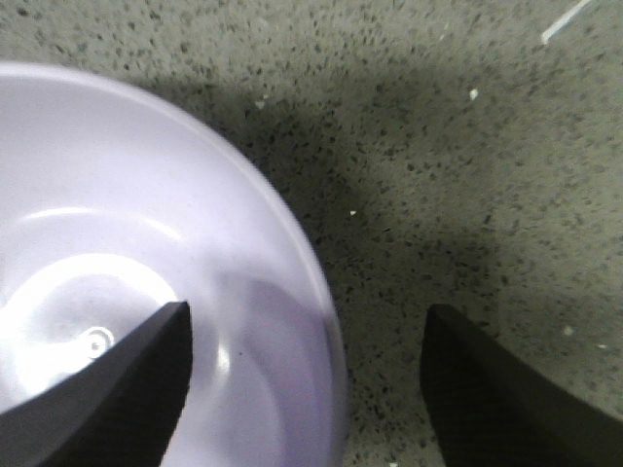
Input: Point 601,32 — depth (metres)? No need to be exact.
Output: 0.17
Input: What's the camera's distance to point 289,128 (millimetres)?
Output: 158
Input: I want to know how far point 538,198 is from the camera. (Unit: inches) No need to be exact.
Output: 6
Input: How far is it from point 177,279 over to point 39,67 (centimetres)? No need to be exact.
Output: 7
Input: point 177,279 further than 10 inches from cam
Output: Nope.
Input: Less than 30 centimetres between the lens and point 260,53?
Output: Yep.
